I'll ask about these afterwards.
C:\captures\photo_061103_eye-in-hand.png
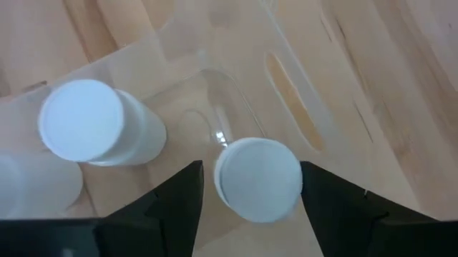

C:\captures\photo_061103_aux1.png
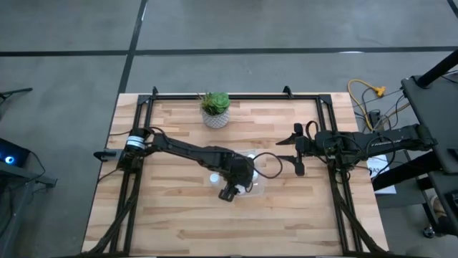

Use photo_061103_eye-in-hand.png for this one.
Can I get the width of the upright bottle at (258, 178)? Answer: approx. 37 millimetres
